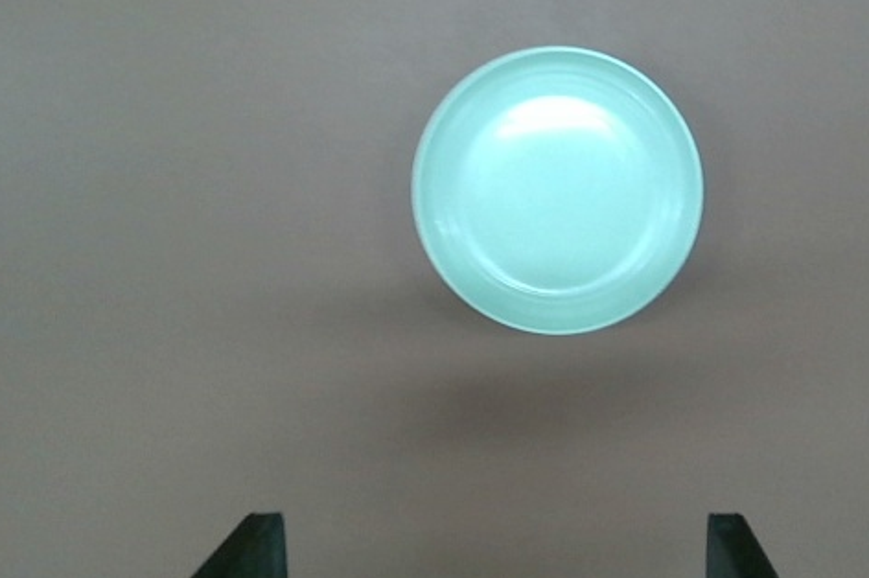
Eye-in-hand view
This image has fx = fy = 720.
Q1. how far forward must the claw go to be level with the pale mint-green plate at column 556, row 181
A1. It's 13.9 in.

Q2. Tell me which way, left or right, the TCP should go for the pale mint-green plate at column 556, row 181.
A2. Pretty sure it's right.

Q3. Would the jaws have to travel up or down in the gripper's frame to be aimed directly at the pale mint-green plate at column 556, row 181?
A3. It's up in the gripper's frame.

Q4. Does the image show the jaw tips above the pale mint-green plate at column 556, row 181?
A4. No.

